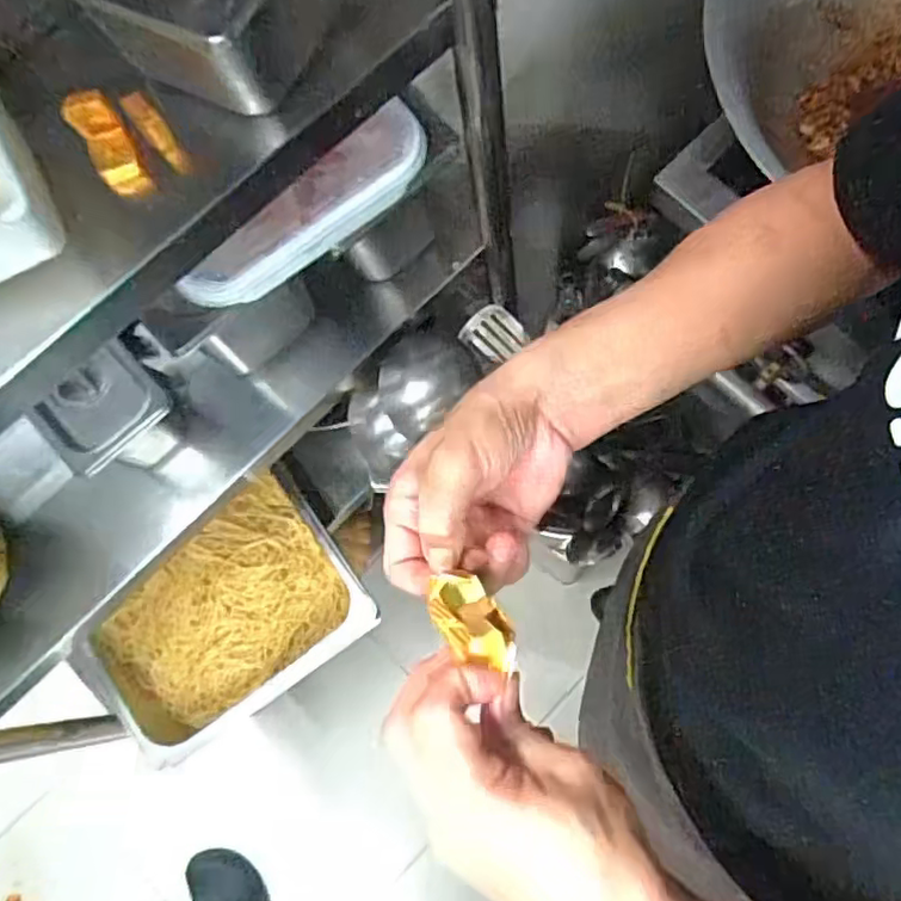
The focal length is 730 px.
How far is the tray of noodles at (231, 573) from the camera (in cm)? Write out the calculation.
Edges: (119, 719), (330, 538)
Real size: about 37.6 cm
Apparent size = sqrt((330 - 119)^2 + (719 - 538)^2) = 278 px
Depth = focal length * real size / apparent size = 730 * 37.6 / 278 = 98.7 cm
